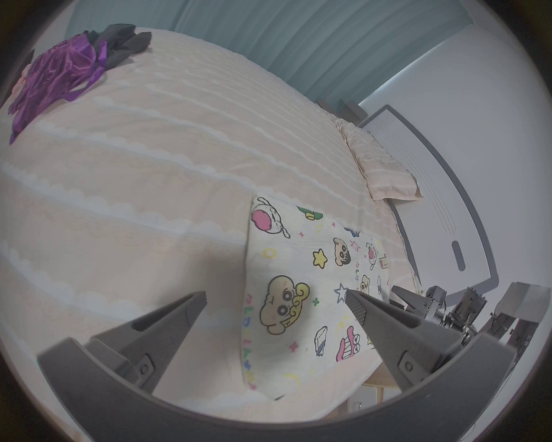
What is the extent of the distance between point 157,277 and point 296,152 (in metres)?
0.329

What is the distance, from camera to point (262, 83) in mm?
471

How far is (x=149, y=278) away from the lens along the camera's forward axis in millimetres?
89

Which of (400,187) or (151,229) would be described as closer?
(151,229)

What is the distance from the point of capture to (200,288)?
0.358 ft

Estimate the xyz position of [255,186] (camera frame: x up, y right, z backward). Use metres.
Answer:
(0.046, -0.026, -0.196)

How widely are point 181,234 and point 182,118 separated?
17.9 centimetres

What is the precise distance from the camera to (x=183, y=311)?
6.4cm

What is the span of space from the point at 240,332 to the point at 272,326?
3.0 centimetres

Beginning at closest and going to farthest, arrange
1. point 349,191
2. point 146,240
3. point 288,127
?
point 146,240
point 288,127
point 349,191

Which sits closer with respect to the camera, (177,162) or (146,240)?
(146,240)

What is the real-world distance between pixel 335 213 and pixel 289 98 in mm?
597

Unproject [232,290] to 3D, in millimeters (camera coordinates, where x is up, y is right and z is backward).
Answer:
(-62, -38, -123)

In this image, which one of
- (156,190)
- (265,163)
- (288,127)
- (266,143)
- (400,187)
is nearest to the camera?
(156,190)

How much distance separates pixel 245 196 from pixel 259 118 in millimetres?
231

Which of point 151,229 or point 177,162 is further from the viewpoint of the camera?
point 177,162

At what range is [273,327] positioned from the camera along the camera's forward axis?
0.399ft

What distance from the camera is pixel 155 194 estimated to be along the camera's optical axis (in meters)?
0.117

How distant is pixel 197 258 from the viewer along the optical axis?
11.9cm

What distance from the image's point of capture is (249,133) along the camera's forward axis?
245 millimetres

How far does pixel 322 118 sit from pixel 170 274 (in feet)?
3.201

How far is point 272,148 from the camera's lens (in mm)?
262

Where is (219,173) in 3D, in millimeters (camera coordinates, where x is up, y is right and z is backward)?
(58, -68, -171)
